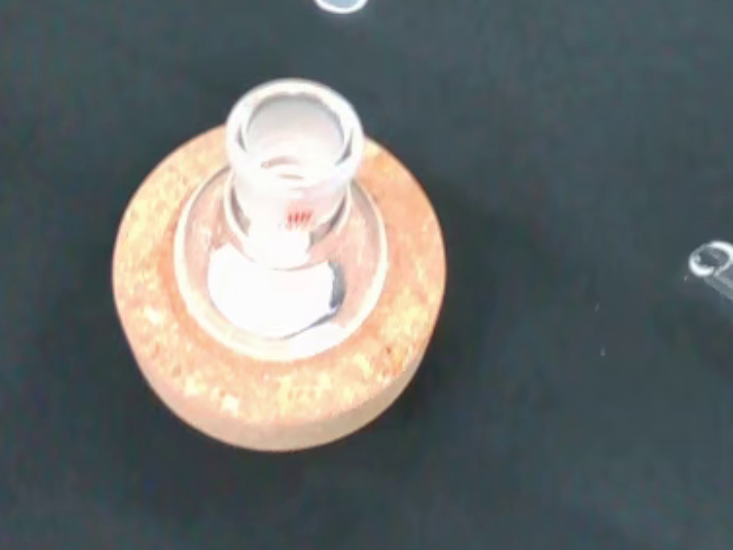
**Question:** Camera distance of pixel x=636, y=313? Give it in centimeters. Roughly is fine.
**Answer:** 32 cm

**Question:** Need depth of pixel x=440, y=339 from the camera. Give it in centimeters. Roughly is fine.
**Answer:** 31 cm

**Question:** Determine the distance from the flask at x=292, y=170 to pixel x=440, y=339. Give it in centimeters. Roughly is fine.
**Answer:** 10 cm

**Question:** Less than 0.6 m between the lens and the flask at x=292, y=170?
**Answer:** Yes

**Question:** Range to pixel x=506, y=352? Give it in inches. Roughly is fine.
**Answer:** 12 in

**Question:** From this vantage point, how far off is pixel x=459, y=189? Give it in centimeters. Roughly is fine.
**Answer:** 33 cm

